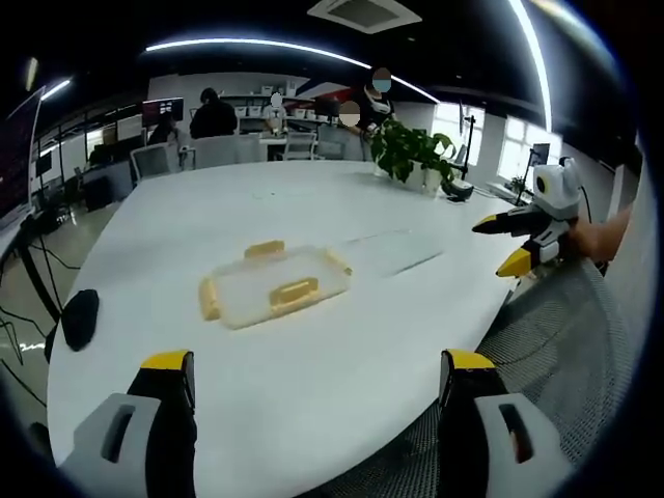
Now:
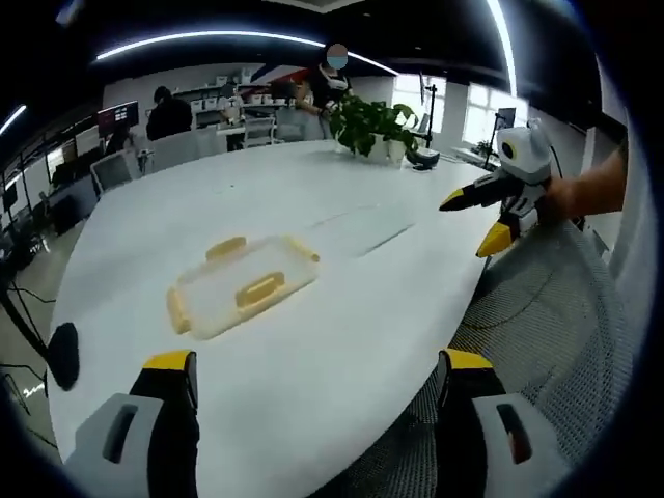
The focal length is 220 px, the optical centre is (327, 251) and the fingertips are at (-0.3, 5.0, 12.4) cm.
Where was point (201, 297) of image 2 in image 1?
[235, 290]
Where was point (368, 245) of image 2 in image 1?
[399, 266]
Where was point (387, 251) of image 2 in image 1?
[416, 274]
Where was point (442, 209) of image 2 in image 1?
[474, 230]
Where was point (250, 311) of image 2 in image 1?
[282, 310]
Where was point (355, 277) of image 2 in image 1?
[384, 294]
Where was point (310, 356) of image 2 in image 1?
[333, 360]
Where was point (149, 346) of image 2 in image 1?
[174, 326]
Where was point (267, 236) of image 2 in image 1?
[304, 244]
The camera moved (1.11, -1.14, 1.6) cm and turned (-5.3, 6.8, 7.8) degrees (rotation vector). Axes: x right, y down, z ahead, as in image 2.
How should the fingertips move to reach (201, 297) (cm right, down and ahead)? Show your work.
Match in image 1: (235, 290)
Lens distortion: too large to triangulate
Estimated depth ≈ 23.0 cm
Right of the camera ≈ -15.1 cm
Down from the camera ≈ 5.5 cm
From the fingertips = (right, down, depth) − fingertips = (-15.1, 5.5, 23.0) − (-0.3, 5.0, 12.4) = (-14.8, 0.5, 10.6) cm
If I closed now, would that point be between the fingertips? no
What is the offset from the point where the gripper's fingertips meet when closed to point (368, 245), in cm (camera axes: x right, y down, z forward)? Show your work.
Match in image 1: (399, 266)
Lens distortion: small
Without the rotation = (399, 266) rotated by (5.3, -6.8, -7.8) degrees = (371, 238)
Disparity in y = 238 − 245 = -7 px, too small to triangulate
Estimated depth ≈ 34.2 cm
Right of the camera = (x − centre x) × depth / focal length = (368 − 327) × 34.2 / 220 = 6.4 cm
Down from the camera = (y − centre y) × depth / focal length = (245 − 251) × 34.2 / 220 = -0.9 cm
From the fingertips = (right, down, depth) − fingertips = (6.4, -0.9, 34.2) − (-0.3, 5.0, 12.4) = (6.7, -5.9, 21.8) cm
If I closed now, would that point be between the fingertips? no
